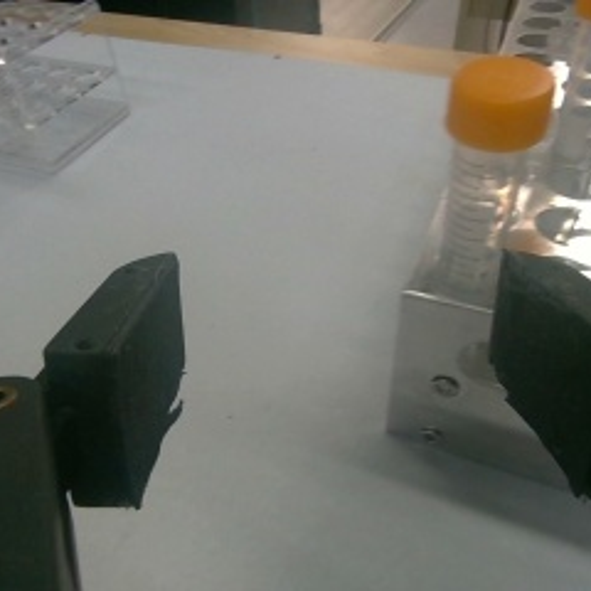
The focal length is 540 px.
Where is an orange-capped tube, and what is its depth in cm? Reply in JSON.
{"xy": [498, 116], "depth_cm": 10.4}
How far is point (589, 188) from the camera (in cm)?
17.1
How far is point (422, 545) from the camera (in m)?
0.167
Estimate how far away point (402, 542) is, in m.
0.168
